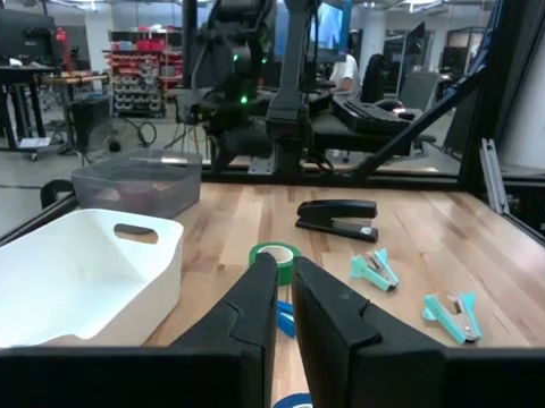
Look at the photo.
Query: Compared with the teal staple remover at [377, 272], which side is the smooth white plastic bin at [74, 287] on in the image, left or right?
Result: left
Query: Would the fingertips move past the smooth white plastic bin at [74, 287] with the gripper advancing 40 centimetres? Return a boolean.
Result: True
